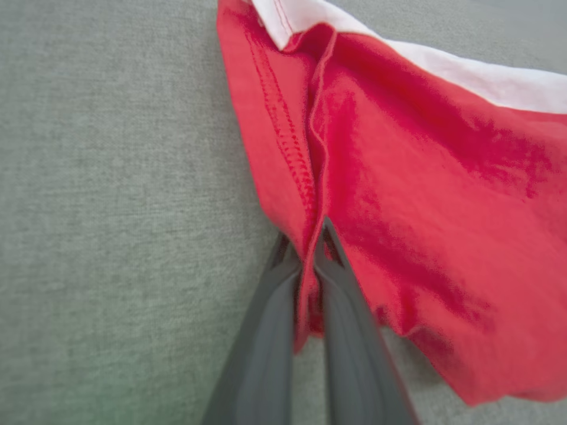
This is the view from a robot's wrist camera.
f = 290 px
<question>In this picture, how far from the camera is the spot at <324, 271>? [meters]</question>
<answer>0.076 m</answer>
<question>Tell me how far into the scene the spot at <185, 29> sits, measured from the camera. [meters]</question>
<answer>0.136 m</answer>
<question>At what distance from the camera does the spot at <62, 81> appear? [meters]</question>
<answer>0.113 m</answer>
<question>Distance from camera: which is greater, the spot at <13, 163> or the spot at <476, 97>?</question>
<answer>the spot at <476, 97></answer>
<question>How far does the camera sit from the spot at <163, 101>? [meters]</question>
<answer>0.117 m</answer>
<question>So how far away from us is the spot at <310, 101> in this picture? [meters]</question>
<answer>0.116 m</answer>
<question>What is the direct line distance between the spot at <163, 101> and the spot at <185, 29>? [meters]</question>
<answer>0.046 m</answer>
